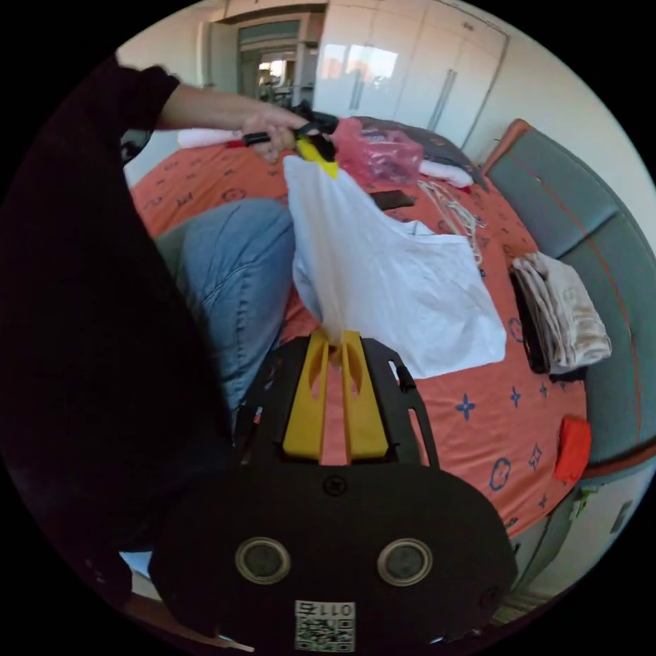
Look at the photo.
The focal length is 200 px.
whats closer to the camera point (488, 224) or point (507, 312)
point (507, 312)

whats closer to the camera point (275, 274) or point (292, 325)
point (275, 274)

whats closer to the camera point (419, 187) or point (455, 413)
point (455, 413)

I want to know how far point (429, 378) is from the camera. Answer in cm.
35.4 centimeters

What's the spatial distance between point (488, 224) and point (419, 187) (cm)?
35.6 centimeters

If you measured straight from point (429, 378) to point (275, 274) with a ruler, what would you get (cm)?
34.0 centimeters

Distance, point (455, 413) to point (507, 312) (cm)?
38.4 centimeters

